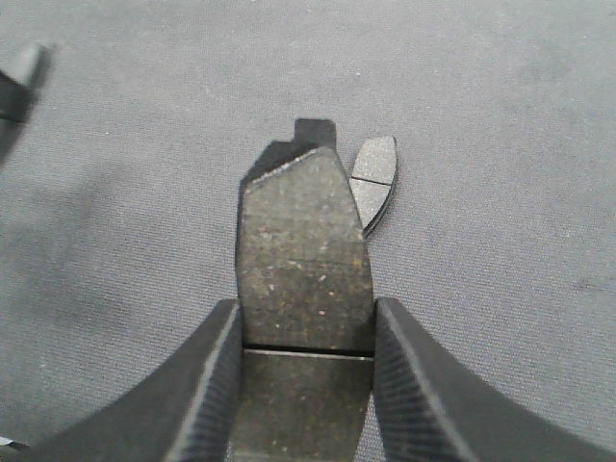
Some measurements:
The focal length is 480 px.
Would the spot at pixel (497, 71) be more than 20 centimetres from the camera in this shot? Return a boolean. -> True
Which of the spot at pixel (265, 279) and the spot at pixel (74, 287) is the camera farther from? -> spot at pixel (74, 287)
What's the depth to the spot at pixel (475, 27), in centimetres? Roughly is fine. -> 47
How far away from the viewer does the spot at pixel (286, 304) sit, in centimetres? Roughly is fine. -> 12
